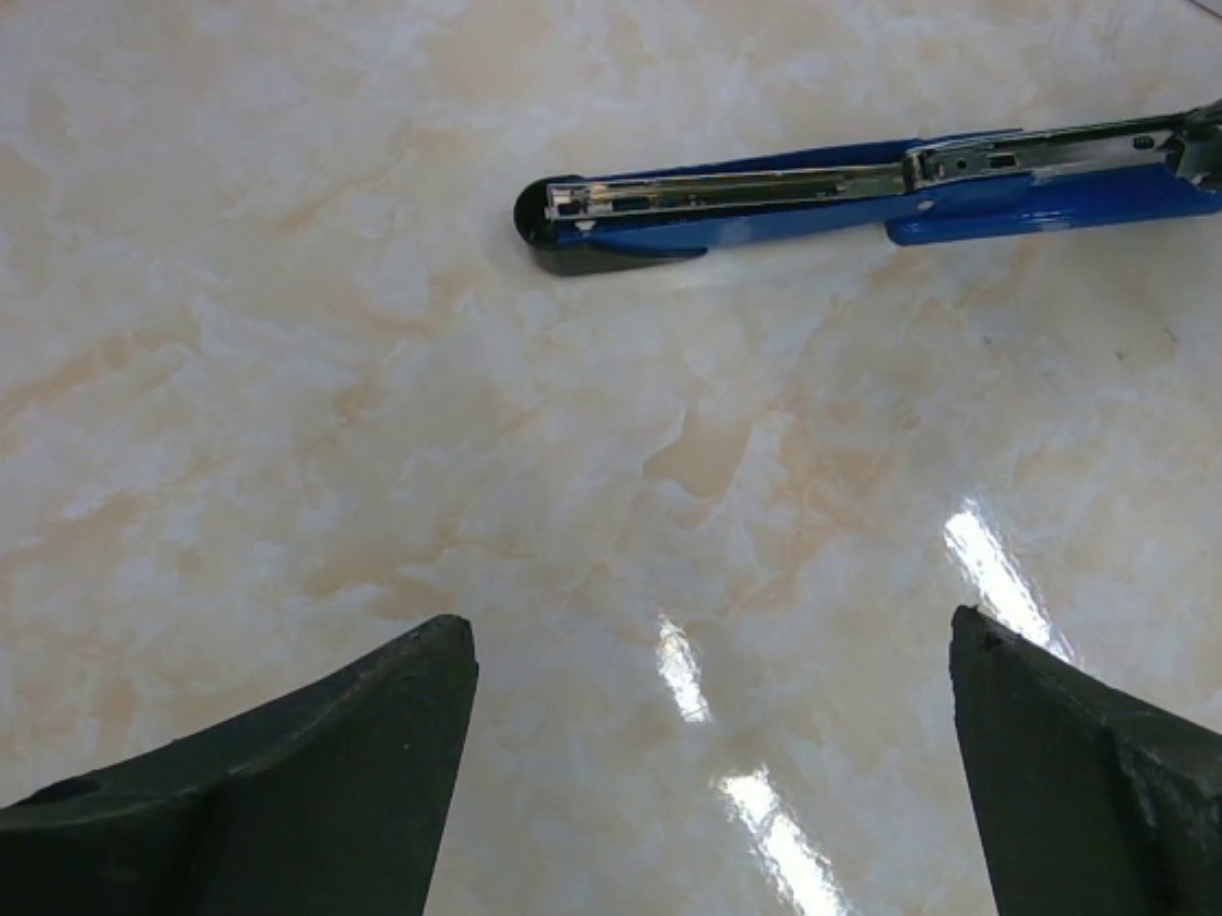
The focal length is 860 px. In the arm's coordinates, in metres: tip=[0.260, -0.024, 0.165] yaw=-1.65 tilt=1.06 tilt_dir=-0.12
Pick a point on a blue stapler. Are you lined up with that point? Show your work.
Blue stapler: pixel (993, 184)
Going straight down, the gripper lands at: (682, 663)
Gap right in the picture ≈ 0.111 m
Gap up in the picture ≈ 0.169 m
Picture right, in the arm's axes = (cos(yaw), sin(yaw)) = (cos(-1.65), sin(-1.65)) = (-0.079, -0.997)
Picture up, in the arm's axes = (-sin(yaw), cos(yaw)) = (0.997, -0.079)
Move = gap right · picture right + gap up · picture up = 0.111 · (-0.079, -0.997) + 0.169 · (0.997, -0.079) = (0.160, -0.124) m
Goal = tip + move = (0.260, -0.024) + (0.160, -0.124) = (0.420, -0.148) m
Distance to move = √(0.160² + (-0.124)²) = 0.202 m
Lined up (within 0.02 m)? 0.202 ≥ 0.02, so no
